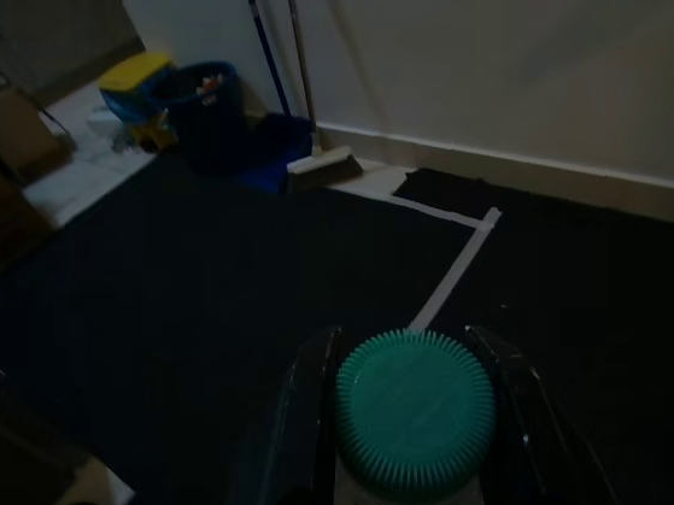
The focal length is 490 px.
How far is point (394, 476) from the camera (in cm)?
7.4
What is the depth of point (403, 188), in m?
1.499
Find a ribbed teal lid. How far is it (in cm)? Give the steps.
Position in the image: (415, 397)
Endpoints: (415, 332), (415, 501)
Span in the image = 501 - 332 = 169 px
Physical span ≈ 2.9 cm
Depth = focal length * physical span / span in the image = 490 * 2.9 / 169 = 8.4 cm
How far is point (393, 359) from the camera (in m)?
0.085
